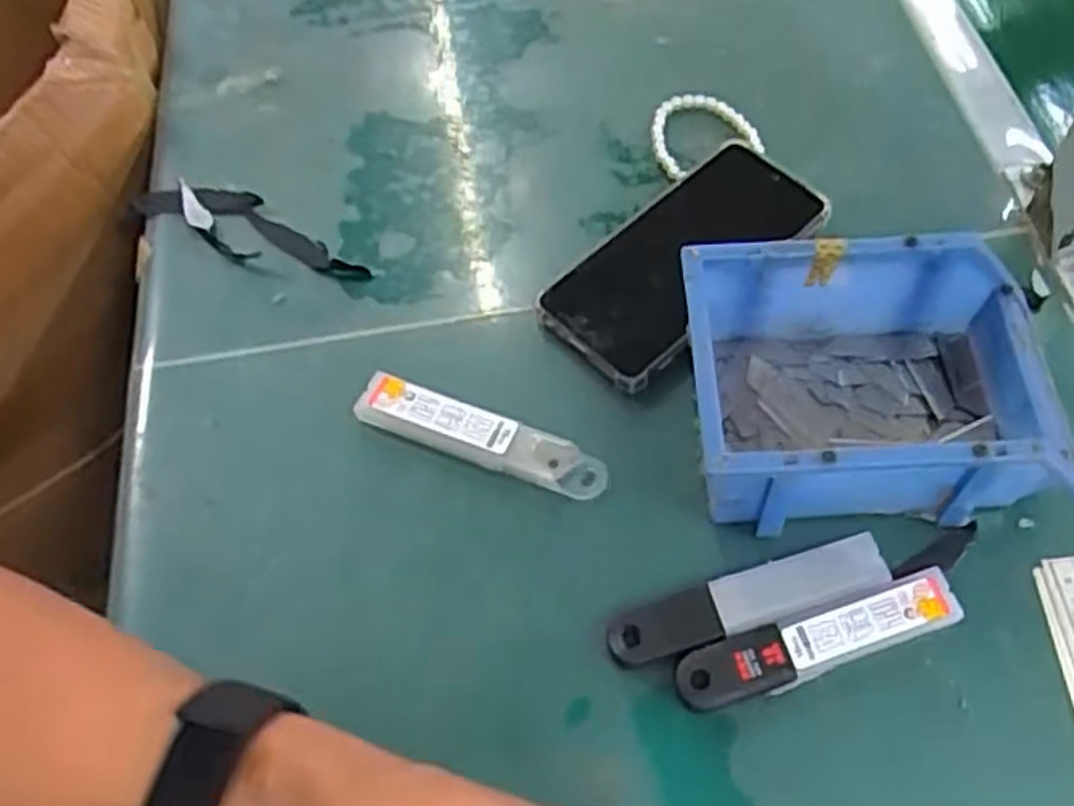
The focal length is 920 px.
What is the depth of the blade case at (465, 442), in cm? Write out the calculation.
Opposite edges: (361, 393), (608, 484)
True span across the view ~ 12.7 cm
Span in the image = sqrt((608 - 361)**2 + (484 - 393)**2) = 263 px
Distance = focal length * true span / span in the image = 920 * 12.7 / 263 = 44.4 cm
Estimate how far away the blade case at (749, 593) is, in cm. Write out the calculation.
Opposite edges: (608, 645), (881, 553)
True span across the view ~ 12.7 cm
Span in the image = sqrt((881 - 608)**2 + (645 - 553)**2) = 288 px
Distance = focal length * true span / span in the image = 920 * 12.7 / 288 = 40.6 cm
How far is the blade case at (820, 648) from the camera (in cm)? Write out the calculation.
Opposite edges: (676, 692), (955, 596)
True span across the view ~ 12.7 cm
Span in the image = sqrt((955 - 676)**2 + (692 - 596)**2) = 295 px
Distance = focal length * true span / span in the image = 920 * 12.7 / 295 = 39.6 cm
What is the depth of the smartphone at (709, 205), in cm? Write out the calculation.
Opposite edges: (578, 353), (781, 168)
True span across the view ~ 14.9 cm
Span in the image = sqrt((781 - 578)**2 + (353 - 168)**2) = 275 px
Distance = focal length * true span / span in the image = 920 * 14.9 / 275 = 49.8 cm
